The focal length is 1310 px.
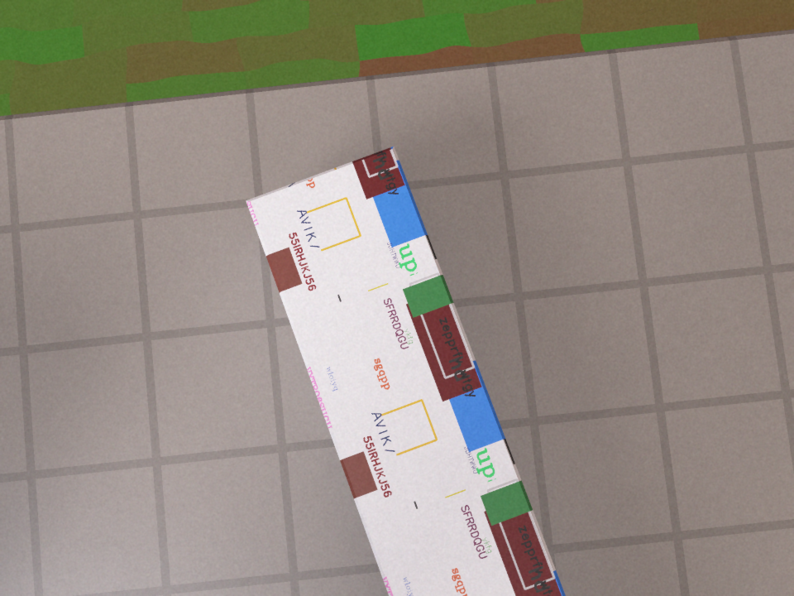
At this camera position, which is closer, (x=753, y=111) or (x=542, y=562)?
(x=542, y=562)

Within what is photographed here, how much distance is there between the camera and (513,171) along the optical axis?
1.296ft

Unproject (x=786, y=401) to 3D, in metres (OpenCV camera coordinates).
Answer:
(0.114, 0.030, 0.383)

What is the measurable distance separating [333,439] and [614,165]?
12.2cm

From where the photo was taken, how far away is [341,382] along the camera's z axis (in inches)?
13.78

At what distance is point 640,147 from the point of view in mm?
395

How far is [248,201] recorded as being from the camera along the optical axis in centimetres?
35.8

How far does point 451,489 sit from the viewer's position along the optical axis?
34.5 cm

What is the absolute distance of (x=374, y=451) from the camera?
13.67 inches

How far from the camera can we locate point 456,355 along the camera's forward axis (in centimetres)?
35.0

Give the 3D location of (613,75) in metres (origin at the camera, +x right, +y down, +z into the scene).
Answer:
(0.066, -0.067, 0.399)

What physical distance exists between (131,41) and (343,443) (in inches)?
41.92

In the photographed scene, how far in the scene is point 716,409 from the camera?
0.38m

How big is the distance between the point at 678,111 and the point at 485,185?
6.3 centimetres

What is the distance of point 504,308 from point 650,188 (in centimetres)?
5.7

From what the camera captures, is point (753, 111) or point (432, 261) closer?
point (432, 261)

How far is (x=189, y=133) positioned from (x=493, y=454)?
0.452ft

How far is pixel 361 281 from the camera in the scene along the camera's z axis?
0.35 metres

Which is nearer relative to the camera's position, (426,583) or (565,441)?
(426,583)

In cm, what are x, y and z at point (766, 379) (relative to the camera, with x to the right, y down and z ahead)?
(10.8, 2.4, 38.4)

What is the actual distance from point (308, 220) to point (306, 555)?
98 millimetres
